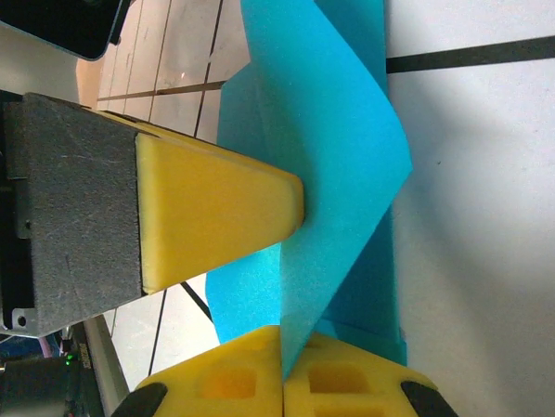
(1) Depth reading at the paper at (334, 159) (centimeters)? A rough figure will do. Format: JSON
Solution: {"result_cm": 9}
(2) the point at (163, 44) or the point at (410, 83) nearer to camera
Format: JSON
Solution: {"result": "point at (410, 83)"}
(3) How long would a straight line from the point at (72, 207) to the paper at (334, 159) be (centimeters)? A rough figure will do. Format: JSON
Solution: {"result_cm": 6}
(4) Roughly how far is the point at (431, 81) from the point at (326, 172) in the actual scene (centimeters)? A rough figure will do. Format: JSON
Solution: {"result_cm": 3}
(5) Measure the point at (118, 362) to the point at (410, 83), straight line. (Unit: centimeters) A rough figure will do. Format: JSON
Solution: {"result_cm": 28}
